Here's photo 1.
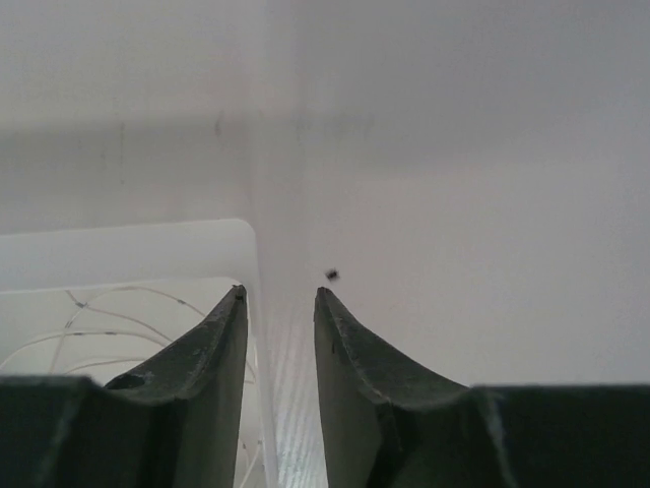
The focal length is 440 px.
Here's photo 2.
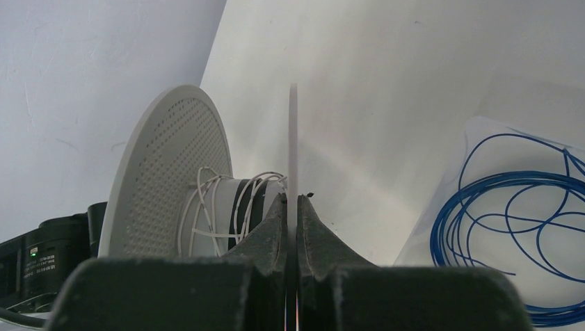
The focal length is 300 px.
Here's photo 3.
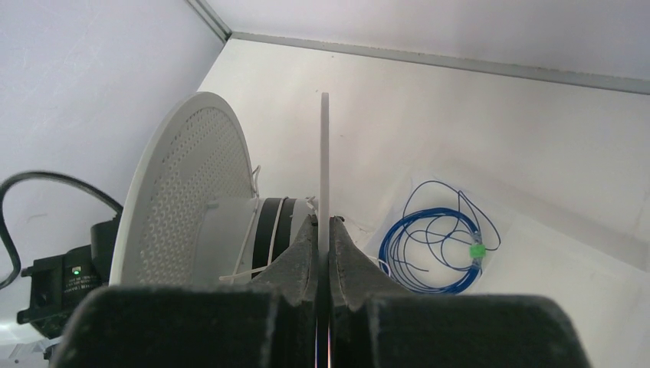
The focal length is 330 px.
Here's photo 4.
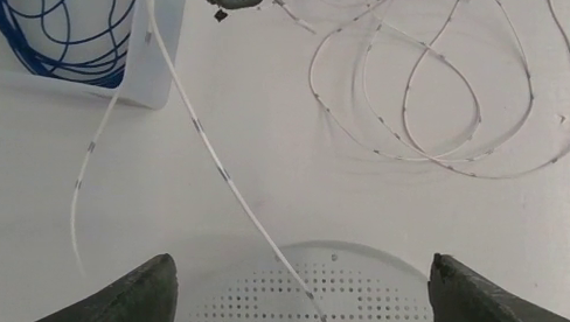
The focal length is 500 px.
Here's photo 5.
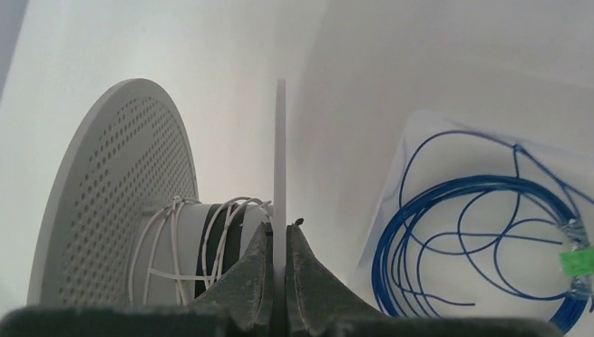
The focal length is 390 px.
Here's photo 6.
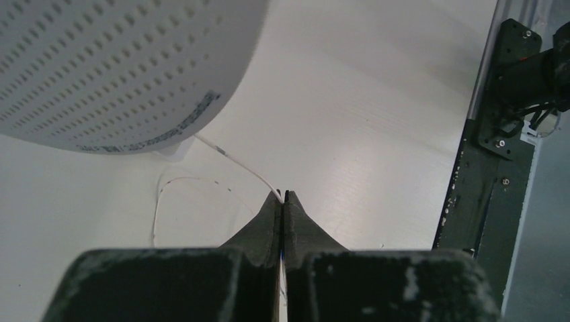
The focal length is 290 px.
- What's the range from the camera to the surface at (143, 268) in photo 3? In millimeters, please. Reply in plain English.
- That's 114 millimetres.
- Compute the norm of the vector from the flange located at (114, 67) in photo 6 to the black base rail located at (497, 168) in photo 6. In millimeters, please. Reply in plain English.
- Close to 468 millimetres.
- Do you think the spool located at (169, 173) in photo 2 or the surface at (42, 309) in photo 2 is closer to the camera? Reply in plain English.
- The spool located at (169, 173) in photo 2 is the nearer one.
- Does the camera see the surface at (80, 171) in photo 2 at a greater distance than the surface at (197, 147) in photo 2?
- yes
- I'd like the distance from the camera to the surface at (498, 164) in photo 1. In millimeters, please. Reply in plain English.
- The camera is 196 millimetres from the surface at (498, 164) in photo 1.
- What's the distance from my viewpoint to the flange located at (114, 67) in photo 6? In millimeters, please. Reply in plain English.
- Close to 70 millimetres.
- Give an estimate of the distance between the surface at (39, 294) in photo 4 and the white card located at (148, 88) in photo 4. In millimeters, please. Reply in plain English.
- roughly 170 millimetres
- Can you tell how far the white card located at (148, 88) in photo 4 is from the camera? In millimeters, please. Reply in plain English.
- It's about 346 millimetres away.
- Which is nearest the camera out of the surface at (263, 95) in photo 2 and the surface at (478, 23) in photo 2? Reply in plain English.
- I'd say the surface at (478, 23) in photo 2.
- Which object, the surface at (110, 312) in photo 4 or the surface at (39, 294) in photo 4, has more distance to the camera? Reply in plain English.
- The surface at (39, 294) in photo 4 is farther.
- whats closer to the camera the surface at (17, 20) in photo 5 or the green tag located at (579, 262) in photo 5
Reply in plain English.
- The green tag located at (579, 262) in photo 5 is nearer the lens.
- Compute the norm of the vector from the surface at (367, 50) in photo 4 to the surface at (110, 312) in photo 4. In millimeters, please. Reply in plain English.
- It's about 263 millimetres.
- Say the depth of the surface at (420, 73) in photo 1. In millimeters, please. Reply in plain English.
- Roughly 178 millimetres from the viewpoint.
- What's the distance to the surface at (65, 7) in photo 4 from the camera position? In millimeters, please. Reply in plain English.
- 377 millimetres from the camera.
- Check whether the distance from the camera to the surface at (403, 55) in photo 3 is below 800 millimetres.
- yes
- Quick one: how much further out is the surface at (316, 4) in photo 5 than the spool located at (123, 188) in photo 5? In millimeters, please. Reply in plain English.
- That's about 212 millimetres.
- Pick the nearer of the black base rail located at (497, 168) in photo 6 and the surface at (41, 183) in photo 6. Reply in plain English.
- The surface at (41, 183) in photo 6 is closest.
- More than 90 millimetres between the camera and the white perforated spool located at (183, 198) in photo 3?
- yes
